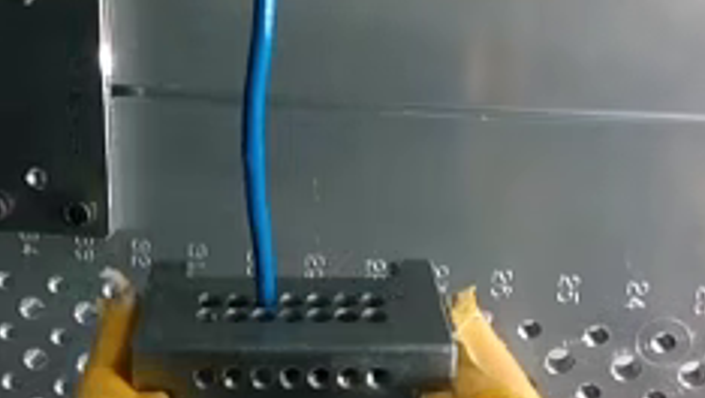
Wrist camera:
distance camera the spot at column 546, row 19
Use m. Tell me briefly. Depth: 0.267 metres.
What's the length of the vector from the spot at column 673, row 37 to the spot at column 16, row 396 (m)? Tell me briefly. The distance is about 0.250 metres.
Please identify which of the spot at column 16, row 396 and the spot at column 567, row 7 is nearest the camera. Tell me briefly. Looks like the spot at column 567, row 7.
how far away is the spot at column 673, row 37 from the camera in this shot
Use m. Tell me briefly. Its depth is about 0.265 metres.
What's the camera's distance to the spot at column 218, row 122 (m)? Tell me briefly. I'd estimate 0.286 metres.
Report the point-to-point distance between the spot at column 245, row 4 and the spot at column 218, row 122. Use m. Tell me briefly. About 0.038 metres, straight-line.
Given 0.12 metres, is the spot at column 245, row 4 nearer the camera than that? no
